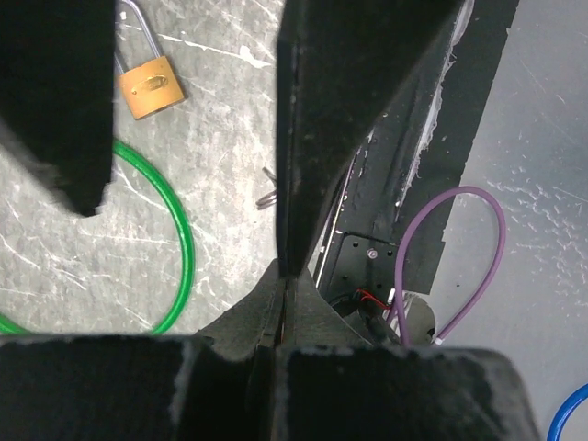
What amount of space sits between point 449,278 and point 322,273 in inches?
5.84

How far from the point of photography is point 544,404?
1.593ft

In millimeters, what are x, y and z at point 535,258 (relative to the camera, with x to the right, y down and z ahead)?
(279, 44, 446)

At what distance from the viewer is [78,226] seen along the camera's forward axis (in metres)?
0.449

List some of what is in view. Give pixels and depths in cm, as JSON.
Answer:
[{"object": "small brass padlock", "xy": [150, 87], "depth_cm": 39.9}, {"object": "table", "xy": [224, 92], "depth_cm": 41.7}]

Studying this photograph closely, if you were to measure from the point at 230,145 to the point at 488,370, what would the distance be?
415 mm

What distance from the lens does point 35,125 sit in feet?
0.252

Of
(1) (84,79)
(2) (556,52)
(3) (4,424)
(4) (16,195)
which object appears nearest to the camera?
(3) (4,424)

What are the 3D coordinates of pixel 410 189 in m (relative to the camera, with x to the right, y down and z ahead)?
(0.127, -0.034, 0.430)

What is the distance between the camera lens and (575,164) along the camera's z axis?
0.424 meters

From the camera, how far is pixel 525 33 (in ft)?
1.300

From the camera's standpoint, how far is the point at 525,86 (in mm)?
407

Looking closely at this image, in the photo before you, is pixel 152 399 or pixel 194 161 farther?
pixel 194 161

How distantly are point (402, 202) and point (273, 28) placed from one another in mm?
227

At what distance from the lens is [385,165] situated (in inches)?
16.87

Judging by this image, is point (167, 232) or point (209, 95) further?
point (167, 232)

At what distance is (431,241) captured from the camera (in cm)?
44.1

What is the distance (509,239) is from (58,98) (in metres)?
0.468
